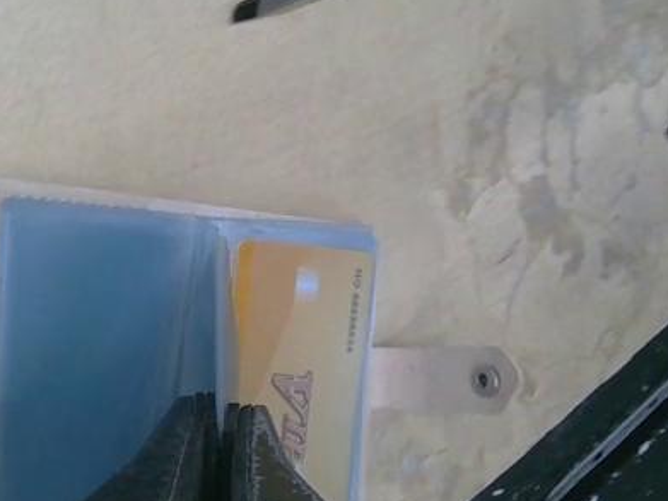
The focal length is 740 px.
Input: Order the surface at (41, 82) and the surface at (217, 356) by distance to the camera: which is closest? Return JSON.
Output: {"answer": "surface at (217, 356)"}
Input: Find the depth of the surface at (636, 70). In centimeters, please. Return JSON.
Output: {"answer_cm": 37.0}
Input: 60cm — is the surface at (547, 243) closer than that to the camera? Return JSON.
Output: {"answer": true}
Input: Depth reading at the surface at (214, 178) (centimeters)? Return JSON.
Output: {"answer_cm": 22.4}
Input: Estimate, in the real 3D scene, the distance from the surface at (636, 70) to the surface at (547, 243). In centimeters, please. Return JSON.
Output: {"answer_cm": 11.2}
